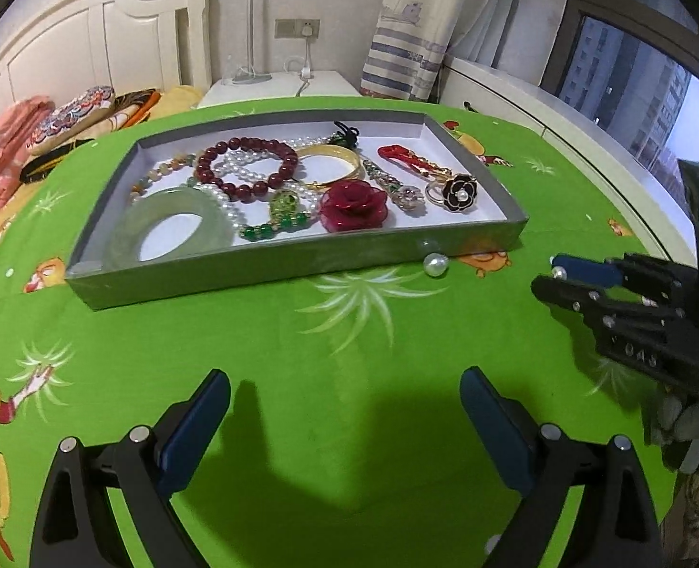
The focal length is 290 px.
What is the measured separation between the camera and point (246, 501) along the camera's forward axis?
92mm

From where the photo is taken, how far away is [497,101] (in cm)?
51.0

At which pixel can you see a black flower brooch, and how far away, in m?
[460, 192], 0.195 m

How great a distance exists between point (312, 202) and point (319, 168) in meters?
0.055

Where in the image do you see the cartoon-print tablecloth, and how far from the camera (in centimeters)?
(347, 454), 11.0 centimeters

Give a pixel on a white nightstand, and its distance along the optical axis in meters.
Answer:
(276, 87), 0.809 meters

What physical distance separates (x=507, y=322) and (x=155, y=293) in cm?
20.3

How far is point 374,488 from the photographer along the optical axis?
0.102 meters

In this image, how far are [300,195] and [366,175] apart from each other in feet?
0.207

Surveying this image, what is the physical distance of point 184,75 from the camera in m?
0.828

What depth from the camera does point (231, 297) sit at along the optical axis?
0.487 ft

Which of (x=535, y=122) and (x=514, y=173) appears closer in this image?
(x=514, y=173)

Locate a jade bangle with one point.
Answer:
(171,225)

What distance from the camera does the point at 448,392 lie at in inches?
5.15

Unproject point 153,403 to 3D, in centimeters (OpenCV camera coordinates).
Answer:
(-9.3, 5.6, 10.9)

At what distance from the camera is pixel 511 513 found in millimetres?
93

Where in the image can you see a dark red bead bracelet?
[247, 163]

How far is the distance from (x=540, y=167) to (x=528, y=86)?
544 mm

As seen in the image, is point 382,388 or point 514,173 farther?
point 514,173

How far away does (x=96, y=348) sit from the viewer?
0.117 meters

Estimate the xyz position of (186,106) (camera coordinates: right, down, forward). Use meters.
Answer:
(-0.537, -0.593, 0.734)

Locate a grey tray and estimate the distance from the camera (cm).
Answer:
[262, 275], 15.1 cm

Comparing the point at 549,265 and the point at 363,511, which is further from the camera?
the point at 549,265
